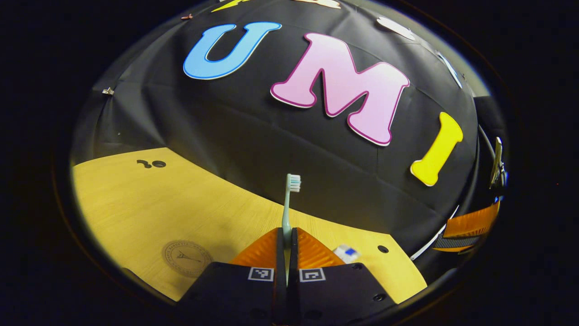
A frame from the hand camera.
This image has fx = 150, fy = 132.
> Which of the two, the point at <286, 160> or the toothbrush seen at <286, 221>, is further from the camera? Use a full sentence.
In this photo, of the point at <286, 160> and the toothbrush seen at <286, 221>, the more distant one is the point at <286, 160>.
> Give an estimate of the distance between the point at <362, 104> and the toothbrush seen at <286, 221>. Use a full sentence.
The actual distance between the point at <362, 104> and the toothbrush seen at <286, 221> is close to 36.0cm.
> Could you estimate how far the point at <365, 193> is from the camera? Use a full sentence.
Judging by eye, the point at <365, 193> is 40.6cm from the camera.
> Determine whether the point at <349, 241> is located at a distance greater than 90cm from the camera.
No.
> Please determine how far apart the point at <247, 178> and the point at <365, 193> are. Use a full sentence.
The distance from the point at <247, 178> to the point at <365, 193> is 37.8cm.
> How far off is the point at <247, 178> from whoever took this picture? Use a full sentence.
The distance from the camera to the point at <247, 178> comes out to 44.5cm.
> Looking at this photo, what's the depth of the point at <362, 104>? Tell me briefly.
The point at <362, 104> lies at roughly 31.9cm from the camera.
